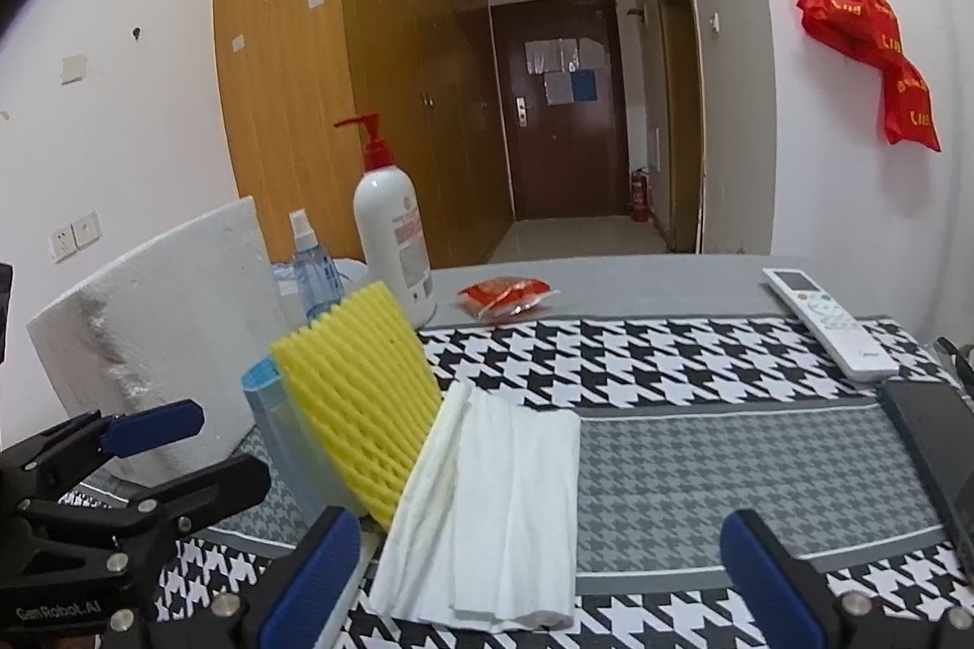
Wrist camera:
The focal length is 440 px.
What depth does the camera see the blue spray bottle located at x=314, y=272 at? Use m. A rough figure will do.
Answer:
0.38 metres
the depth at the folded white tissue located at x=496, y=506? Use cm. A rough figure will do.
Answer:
19 centimetres
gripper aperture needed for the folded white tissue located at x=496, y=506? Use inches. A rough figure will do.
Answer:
3 inches
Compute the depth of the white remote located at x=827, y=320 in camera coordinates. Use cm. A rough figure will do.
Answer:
29 centimetres
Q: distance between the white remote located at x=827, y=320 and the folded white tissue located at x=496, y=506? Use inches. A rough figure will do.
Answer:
11 inches
